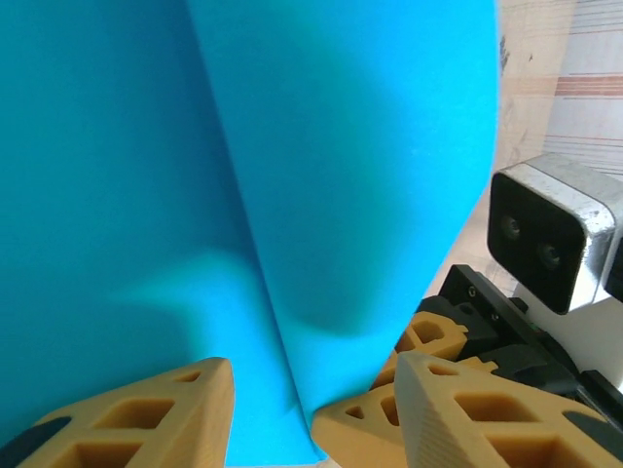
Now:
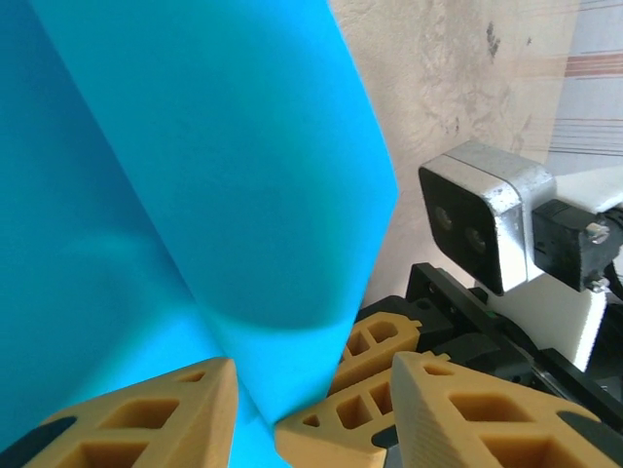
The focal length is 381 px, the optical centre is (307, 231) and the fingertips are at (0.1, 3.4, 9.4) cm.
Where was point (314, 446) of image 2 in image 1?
[358, 436]
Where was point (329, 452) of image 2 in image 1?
[374, 445]
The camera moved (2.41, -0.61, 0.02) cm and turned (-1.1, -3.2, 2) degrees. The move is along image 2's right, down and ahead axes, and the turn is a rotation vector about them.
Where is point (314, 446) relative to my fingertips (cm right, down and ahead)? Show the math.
Match in image 1: (358, 436)
Lens distortion: small
Without the rotation = (358, 436) rotated by (1.1, 3.2, -2) degrees = (386, 426)
Shift in x = 386 - 314 = 72 px
Pixels from centre = 386 - 307 = 79 px
Depth = (focal length · move right - pixels from centre · move ahead) / shift = (381 · 2.41 - 79 · 0.02) / 72 = (918.21 - 1.58) / 72 = 916.63 / 72 = 12.7 cm
Right of the camera = (x - centre x) · depth / focal length = (314 - 307) · 12.7 / 381 = 0.2 cm
Down from the camera = (y - centre y) · depth / focal length = (446 - 231) · 12.7 / 381 = 7.2 cm
Offset = (right, down, depth) - fingertips = (0.2, 7.2, 12.7) - (0.1, 3.4, 9.4) = (0.1, 3.8, 3.3) cm
Would the fingertips close on that exact spot? no
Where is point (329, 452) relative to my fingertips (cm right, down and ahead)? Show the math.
Match in image 1: (374, 445)
Lens distortion: small
Without the rotation = (374, 445) rotated by (1.1, 3.2, -2) degrees = (403, 435)
Shift in x = 403 - 329 = 74 px
Pixels from centre = 403 - 307 = 96 px
Depth = (focal length · move right - pixels from centre · move ahead) / shift = (381 · 2.41 - 96 · 0.02) / 74 = (918.21 - 1.92) / 74 = 916.29 / 74 = 12.4 cm
Right of the camera = (x - centre x) · depth / focal length = (329 - 307) · 12.4 / 381 = 0.7 cm
Down from the camera = (y - centre y) · depth / focal length = (452 - 231) · 12.4 / 381 = 7.2 cm
Offset = (right, down, depth) - fingertips = (0.7, 7.2, 12.4) - (0.1, 3.4, 9.4) = (0.6, 3.8, 3.0) cm
Would the fingertips close on that exact spot? no
